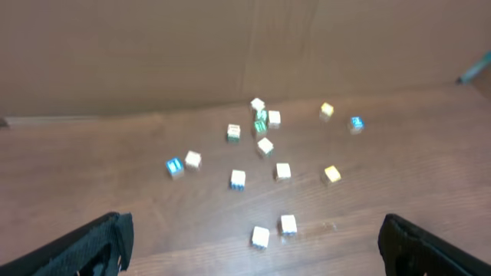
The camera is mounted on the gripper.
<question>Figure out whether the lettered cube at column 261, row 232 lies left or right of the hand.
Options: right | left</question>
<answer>right</answer>
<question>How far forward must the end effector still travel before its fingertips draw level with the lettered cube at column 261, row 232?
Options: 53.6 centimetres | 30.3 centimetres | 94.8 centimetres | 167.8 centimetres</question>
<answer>30.3 centimetres</answer>
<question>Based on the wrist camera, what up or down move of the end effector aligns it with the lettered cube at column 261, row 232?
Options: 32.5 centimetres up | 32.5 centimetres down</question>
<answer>32.5 centimetres down</answer>
